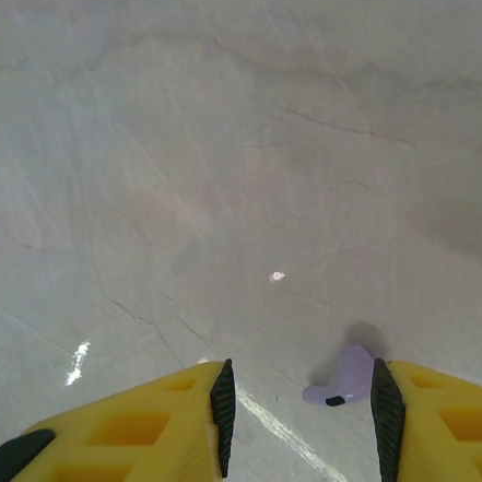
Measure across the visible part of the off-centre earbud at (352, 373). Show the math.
Physical span: about 2.1 cm
Endpoints: (325, 404), (371, 354)
Apparent span = sqrt((371 - 325)^2 + (404 - 354)^2) = 68 px
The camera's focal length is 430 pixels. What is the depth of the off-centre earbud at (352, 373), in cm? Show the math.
Distance = focal length * physical span / apparent span = 430 * 2.1 / 68 = 13.3 cm
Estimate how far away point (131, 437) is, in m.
0.071
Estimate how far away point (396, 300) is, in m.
0.130
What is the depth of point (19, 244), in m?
0.230
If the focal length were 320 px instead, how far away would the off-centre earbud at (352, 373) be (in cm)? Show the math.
Distance = focal length * physical span / apparent span = 320 * 2.1 / 68 = 9.9 cm
